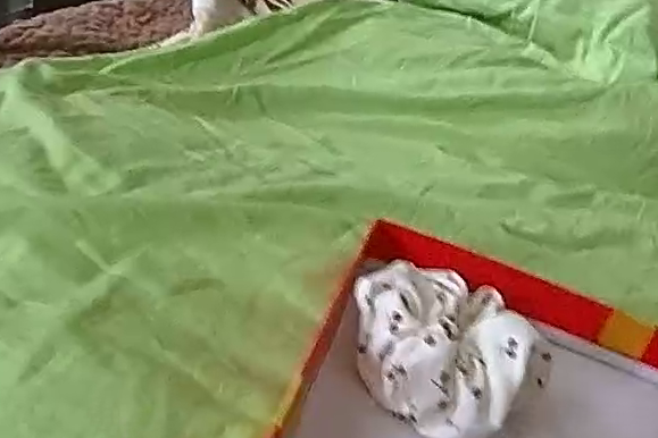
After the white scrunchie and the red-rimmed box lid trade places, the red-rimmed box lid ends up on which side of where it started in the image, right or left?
Left.
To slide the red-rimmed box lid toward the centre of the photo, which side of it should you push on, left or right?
Right.
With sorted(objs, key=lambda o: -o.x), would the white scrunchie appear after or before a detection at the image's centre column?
Before.
